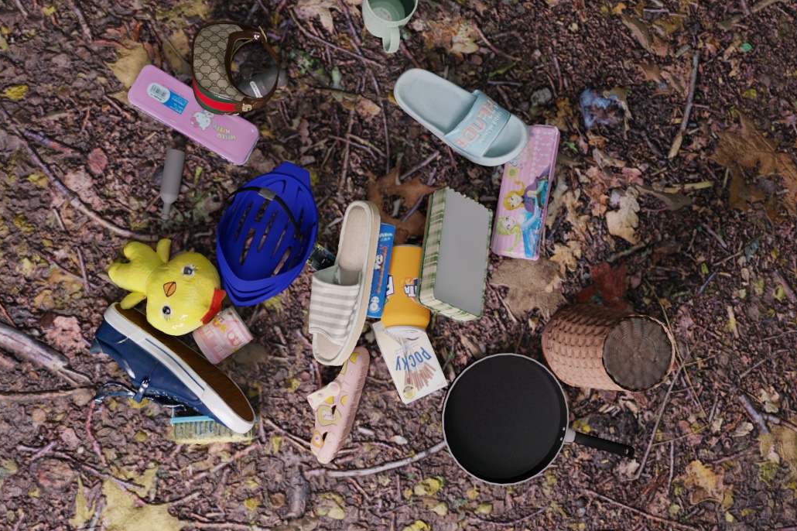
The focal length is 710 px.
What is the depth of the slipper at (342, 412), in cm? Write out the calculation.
Opposite edges: (355, 348), (322, 464)
Physical size across the view: about 19.8 cm
Size in pixels = sqrt((355 - 322)^2 + (464 - 348)^2) = 121 px
Distance from the camera = focal length * physical size / size in pixels = 710 * 19.8 / 121 = 116.2 cm
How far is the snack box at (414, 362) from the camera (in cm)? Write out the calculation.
Opposite edges: (378, 321), (412, 402)
Physical size across the view: about 14.9 cm
Size in pixels = sqrt((412 - 378)^2 + (402 - 321)^2) = 88 px
Distance from the camera = focal length * physical size / size in pixels = 710 * 14.9 / 88 = 120.2 cm
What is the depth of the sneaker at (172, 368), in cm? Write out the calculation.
Opposite edges: (98, 327), (247, 432)
Physical size across the view: about 28.4 cm
Size in pixels = sqrt((247 - 98)^2 + (432 - 327)^2) = 182 px
Distance from the camera = focal length * physical size / size in pixels = 710 * 28.4 / 182 = 110.8 cm
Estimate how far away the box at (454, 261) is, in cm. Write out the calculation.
Opposite edges: (463, 194), (447, 317)
Physical size across the view: about 20.2 cm
Size in pixels = sqrt((463 - 447)^2 + (317 - 194)^2) = 124 px
Distance from the camera = focal length * physical size / size in pixels = 710 * 20.2 / 124 = 115.7 cm
